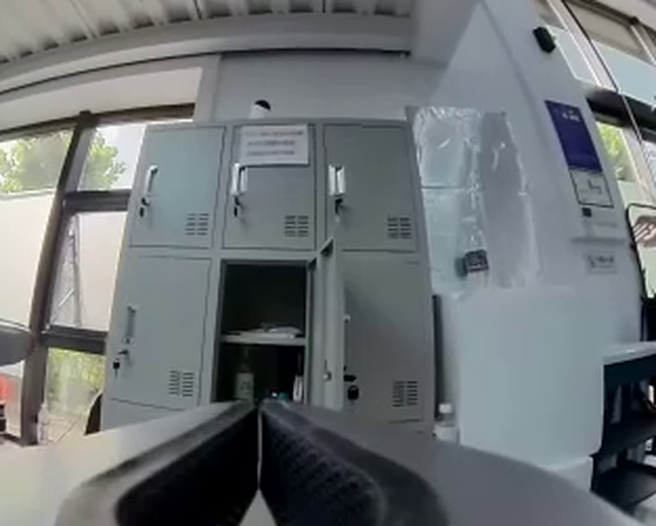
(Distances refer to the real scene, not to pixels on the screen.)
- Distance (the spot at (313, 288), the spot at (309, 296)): 25 mm
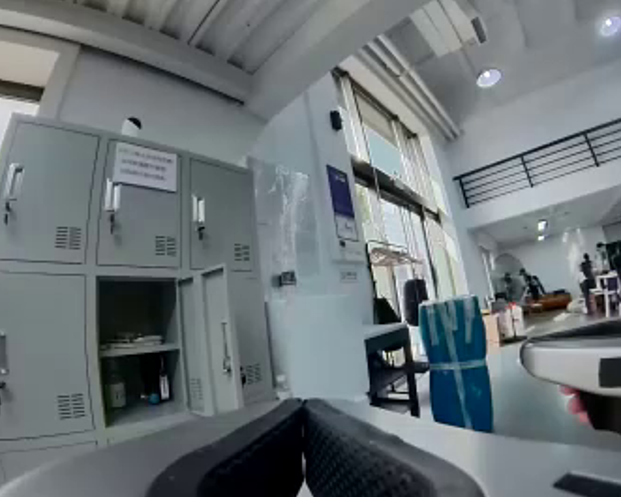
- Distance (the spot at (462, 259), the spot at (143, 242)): 5796 mm
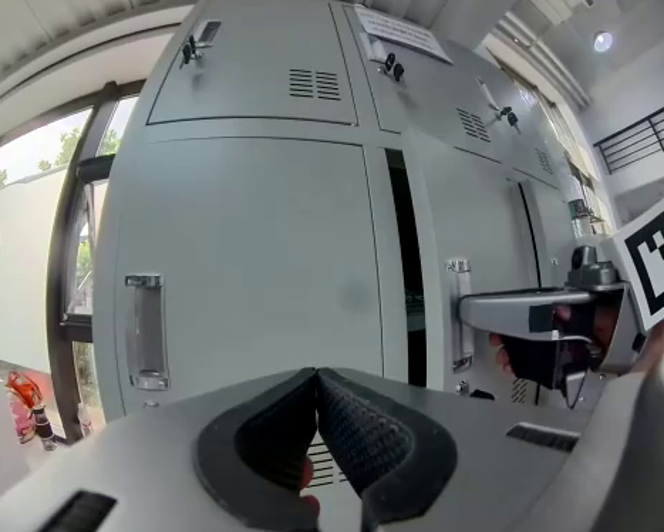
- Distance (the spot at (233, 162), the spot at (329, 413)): 224 mm
